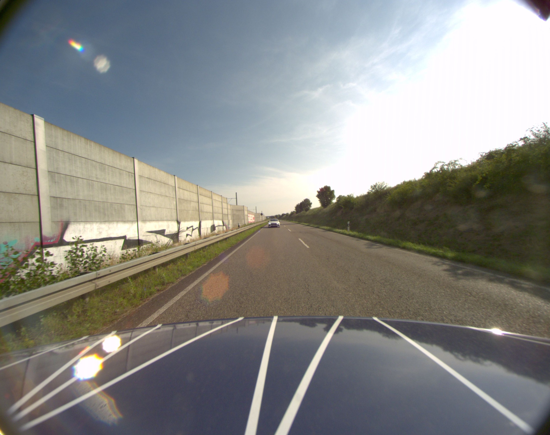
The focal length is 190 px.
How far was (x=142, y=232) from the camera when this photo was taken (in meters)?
12.7

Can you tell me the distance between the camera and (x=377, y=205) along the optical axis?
905 inches

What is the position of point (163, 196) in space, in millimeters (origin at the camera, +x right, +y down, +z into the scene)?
(-8972, -1868, 15334)

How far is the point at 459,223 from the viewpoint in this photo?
401 inches

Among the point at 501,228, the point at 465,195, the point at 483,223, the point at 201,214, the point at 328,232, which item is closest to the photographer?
the point at 501,228

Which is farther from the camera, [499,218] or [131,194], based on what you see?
[131,194]

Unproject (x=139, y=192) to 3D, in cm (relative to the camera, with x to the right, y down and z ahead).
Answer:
(-895, -178, 1263)

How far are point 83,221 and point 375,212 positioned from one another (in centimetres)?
2360

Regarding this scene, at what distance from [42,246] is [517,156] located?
20558mm

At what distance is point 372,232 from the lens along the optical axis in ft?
56.1

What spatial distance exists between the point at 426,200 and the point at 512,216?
664cm

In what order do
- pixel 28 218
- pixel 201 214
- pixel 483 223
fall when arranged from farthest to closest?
1. pixel 201 214
2. pixel 483 223
3. pixel 28 218

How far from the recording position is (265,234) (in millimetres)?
18927

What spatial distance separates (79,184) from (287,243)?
421 inches

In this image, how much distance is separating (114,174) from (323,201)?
155 feet

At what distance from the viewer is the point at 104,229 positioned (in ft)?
32.8

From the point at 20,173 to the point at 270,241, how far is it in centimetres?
1131

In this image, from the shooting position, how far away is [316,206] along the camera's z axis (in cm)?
6942

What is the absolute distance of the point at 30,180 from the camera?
280 inches

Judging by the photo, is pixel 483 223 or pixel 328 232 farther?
pixel 328 232

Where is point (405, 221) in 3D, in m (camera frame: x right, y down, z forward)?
(9.65, 0.16, 14.38)

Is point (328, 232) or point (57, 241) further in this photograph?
point (328, 232)

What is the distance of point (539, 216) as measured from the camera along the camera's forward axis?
746 centimetres
